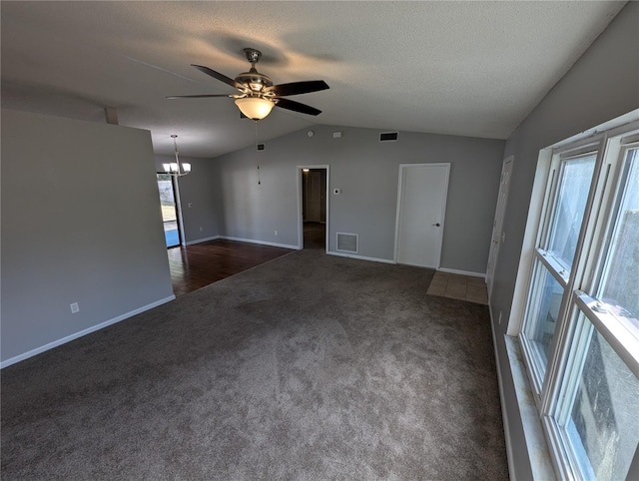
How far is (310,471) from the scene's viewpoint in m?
1.57

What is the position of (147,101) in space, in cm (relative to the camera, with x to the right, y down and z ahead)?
(-217, -176, 332)

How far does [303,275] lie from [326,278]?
18.1 inches

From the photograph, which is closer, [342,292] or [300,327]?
[300,327]

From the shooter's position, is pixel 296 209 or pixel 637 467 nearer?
pixel 637 467

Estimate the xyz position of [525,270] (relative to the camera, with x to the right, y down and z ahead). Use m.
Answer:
(1.65, 0.24, 2.11)

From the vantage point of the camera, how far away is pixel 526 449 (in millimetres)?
1282

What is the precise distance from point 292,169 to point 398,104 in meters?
3.70

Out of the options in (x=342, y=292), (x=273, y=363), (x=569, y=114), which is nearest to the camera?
(x=569, y=114)

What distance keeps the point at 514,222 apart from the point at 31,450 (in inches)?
164

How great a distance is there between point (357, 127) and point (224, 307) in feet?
13.3

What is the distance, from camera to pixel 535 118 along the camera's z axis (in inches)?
83.7

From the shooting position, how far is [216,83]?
2.98 meters

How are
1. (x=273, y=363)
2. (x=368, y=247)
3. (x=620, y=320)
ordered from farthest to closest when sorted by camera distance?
(x=368, y=247) > (x=273, y=363) > (x=620, y=320)

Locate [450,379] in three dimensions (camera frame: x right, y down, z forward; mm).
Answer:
(1138, 1207, 2277)

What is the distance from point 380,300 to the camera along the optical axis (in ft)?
12.4

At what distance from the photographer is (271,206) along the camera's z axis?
21.9ft

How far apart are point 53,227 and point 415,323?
405 centimetres

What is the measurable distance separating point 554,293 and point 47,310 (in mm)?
4447

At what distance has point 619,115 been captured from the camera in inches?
34.7

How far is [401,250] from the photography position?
5.28 m

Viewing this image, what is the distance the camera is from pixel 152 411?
1.96 meters
